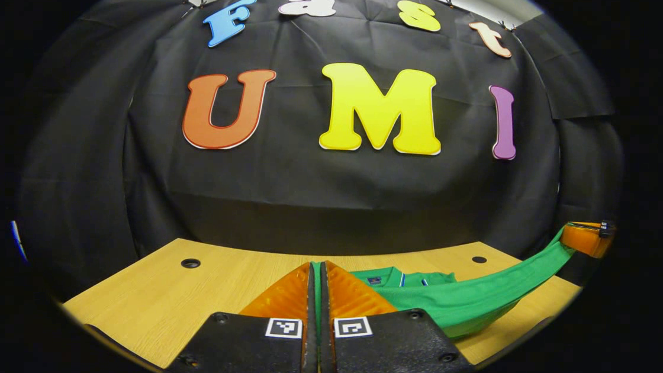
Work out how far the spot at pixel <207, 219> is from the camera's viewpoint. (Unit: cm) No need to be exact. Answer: The depth of the spot at pixel <207, 219> is 46 cm.
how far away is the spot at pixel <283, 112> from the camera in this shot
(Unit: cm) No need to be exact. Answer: The spot at pixel <283, 112> sits 46 cm from the camera.
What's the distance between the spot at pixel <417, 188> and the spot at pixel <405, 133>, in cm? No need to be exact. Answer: As the crow flies, the spot at pixel <417, 188> to the spot at pixel <405, 133> is 18 cm.
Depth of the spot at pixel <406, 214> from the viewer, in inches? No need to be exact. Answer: Along the camera's viewing axis, the spot at pixel <406, 214> is 21 in out.
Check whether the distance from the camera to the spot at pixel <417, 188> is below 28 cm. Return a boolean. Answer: false
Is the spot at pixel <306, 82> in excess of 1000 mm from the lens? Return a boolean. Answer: false
